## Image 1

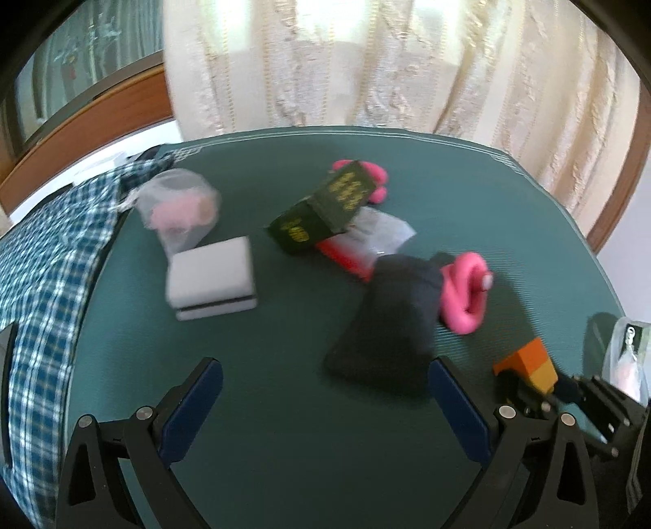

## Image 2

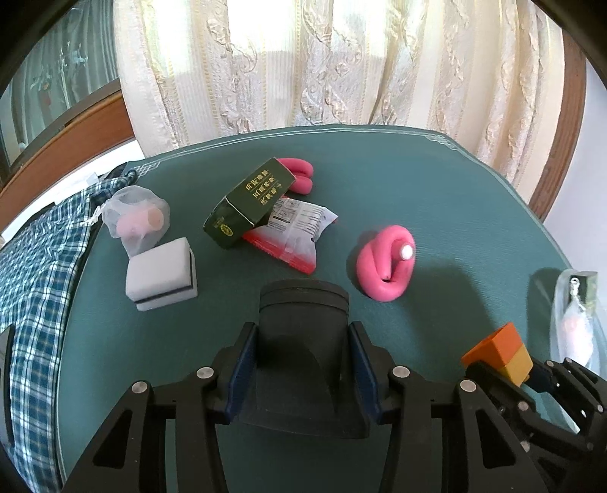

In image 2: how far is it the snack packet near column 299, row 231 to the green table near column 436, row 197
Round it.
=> 8 in.
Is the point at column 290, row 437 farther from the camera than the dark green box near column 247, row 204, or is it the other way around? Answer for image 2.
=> The dark green box near column 247, row 204.
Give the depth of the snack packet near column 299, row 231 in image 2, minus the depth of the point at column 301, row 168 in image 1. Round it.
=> -4 in.
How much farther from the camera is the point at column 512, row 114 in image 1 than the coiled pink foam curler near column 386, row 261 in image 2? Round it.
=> 8 in.
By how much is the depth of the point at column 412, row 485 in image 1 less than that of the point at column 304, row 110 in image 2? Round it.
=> 12 in.
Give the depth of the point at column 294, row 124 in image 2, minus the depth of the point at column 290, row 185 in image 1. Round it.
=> 6 in.
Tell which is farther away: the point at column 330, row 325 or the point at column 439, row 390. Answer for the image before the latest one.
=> The point at column 330, row 325.
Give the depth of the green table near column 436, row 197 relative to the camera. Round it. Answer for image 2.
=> 11 in.
